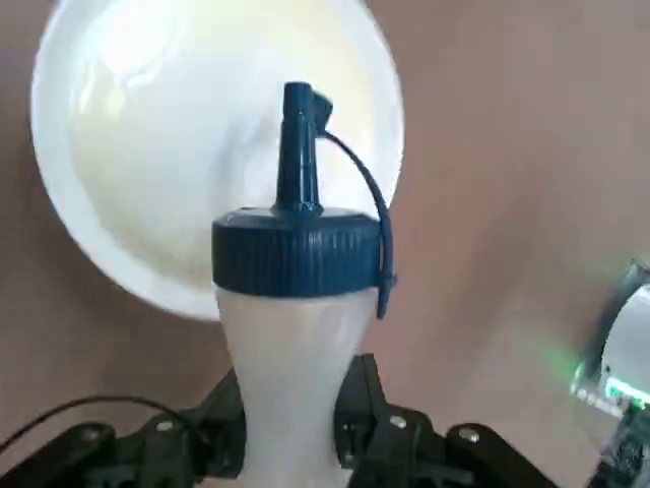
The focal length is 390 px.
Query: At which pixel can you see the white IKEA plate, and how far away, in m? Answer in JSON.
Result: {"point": [141, 153], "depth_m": 0.180}
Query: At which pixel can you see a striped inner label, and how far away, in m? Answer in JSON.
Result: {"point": null, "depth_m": null}
